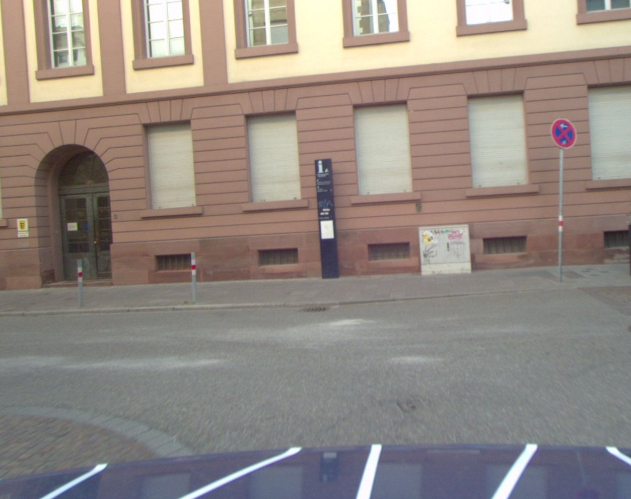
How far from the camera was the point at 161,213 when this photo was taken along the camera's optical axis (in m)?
12.4

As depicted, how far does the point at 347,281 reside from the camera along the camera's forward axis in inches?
435

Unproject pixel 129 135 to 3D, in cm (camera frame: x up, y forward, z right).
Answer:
(289, 1207, -453)

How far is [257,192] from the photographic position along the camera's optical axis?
1168 centimetres

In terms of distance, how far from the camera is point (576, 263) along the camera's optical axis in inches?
382

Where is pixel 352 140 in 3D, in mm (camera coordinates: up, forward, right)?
(2594, 10719, 953)

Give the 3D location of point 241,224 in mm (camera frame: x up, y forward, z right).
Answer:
(646, 11599, -1706)

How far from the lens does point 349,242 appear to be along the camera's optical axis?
1096 centimetres

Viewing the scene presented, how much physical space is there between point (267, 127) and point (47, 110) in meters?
5.71

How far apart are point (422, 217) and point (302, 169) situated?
3122mm

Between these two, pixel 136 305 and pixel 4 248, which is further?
pixel 4 248

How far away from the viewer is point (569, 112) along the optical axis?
9433mm

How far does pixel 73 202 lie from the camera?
44.2 feet

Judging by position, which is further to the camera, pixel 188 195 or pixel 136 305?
pixel 188 195

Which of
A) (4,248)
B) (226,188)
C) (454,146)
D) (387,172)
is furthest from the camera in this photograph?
(4,248)

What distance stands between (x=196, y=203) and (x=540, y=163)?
830 centimetres

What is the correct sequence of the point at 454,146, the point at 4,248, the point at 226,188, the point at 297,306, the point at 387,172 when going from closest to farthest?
the point at 297,306
the point at 454,146
the point at 387,172
the point at 226,188
the point at 4,248

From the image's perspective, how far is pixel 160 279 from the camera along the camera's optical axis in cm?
1224

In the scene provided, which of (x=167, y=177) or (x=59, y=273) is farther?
(x=59, y=273)

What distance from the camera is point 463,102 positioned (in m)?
9.95

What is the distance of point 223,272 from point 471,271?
19.6 ft

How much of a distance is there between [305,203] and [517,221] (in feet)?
16.4

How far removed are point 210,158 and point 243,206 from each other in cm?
146
